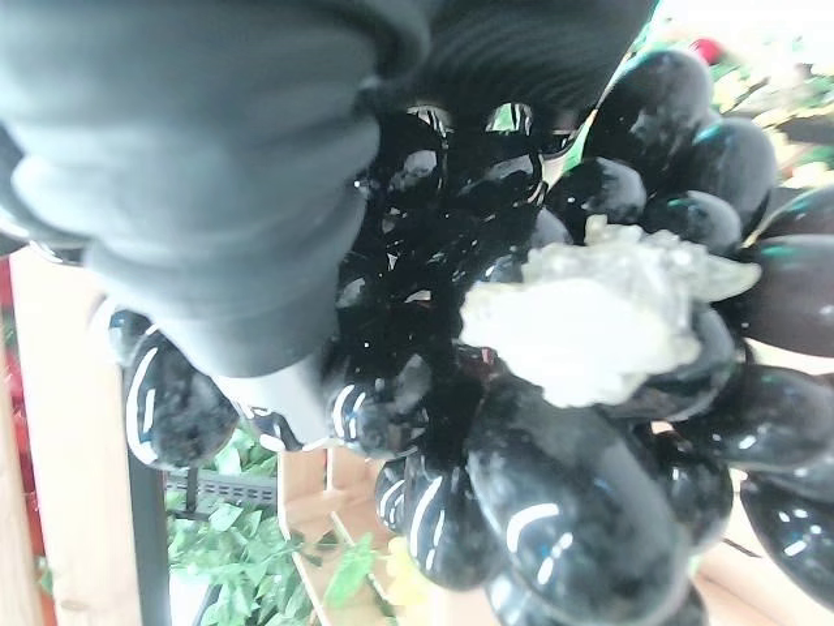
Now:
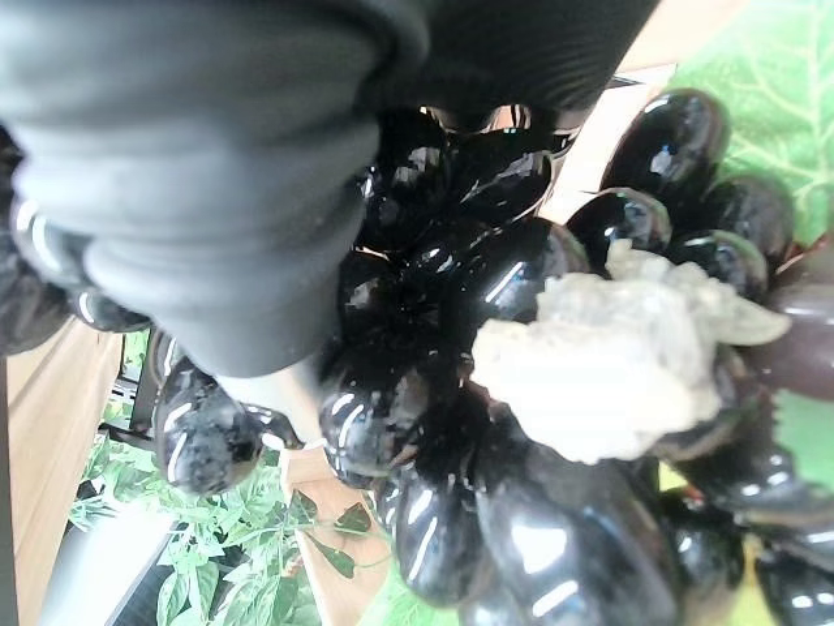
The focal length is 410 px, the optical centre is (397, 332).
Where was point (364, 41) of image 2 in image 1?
on the gripper
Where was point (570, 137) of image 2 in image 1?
on the gripper
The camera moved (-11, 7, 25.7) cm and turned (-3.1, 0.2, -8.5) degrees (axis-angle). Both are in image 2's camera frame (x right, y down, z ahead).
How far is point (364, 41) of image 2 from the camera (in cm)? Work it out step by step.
In image 1: it moves with the camera, so can't triangulate
Estimated depth ≈ 4.7 cm
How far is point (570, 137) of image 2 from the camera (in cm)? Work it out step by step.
In image 1: it moves with the camera, so can't triangulate
Estimated depth ≈ 8.8 cm
